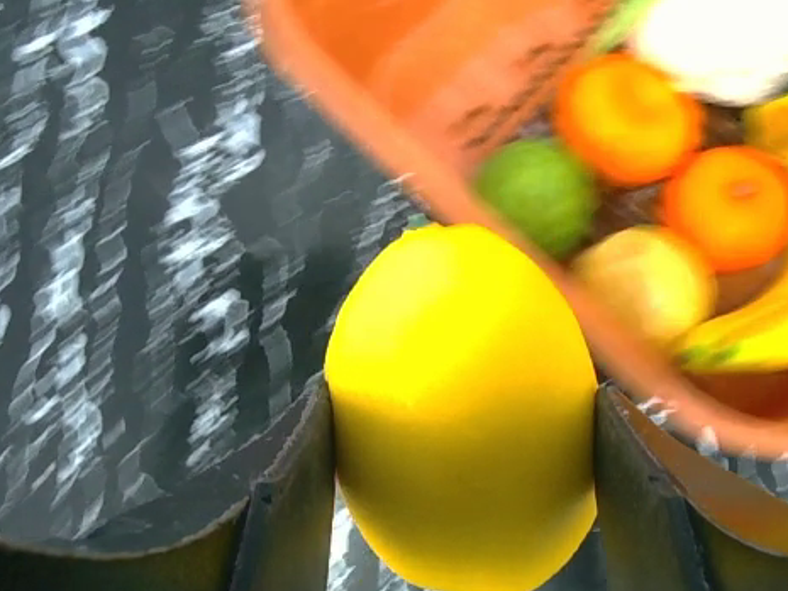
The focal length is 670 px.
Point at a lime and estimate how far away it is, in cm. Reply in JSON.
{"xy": [538, 195], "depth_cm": 37.6}
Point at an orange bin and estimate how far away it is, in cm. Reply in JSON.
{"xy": [422, 21], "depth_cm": 46.8}
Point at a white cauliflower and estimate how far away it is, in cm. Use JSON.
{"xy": [746, 17], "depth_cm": 34.4}
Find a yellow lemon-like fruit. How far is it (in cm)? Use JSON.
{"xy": [463, 429], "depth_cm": 12.5}
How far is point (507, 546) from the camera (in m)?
0.134
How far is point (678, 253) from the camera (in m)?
0.365
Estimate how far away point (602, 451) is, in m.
0.130
